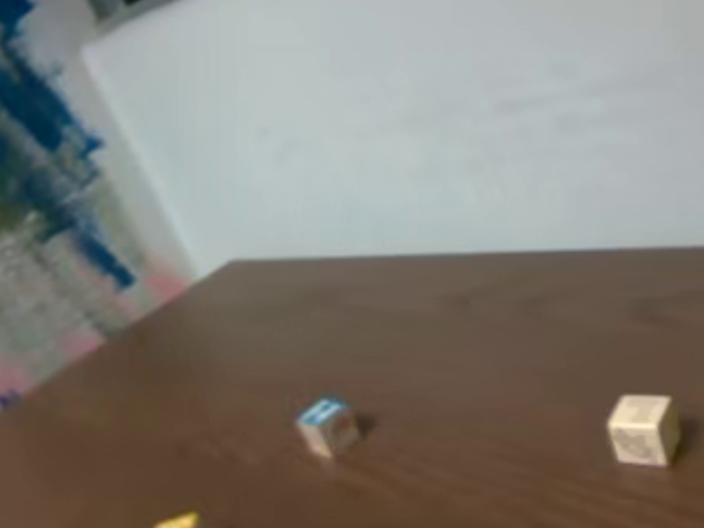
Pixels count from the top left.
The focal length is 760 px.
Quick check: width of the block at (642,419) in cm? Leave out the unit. 4.0
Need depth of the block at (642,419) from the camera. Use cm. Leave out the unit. 42.6
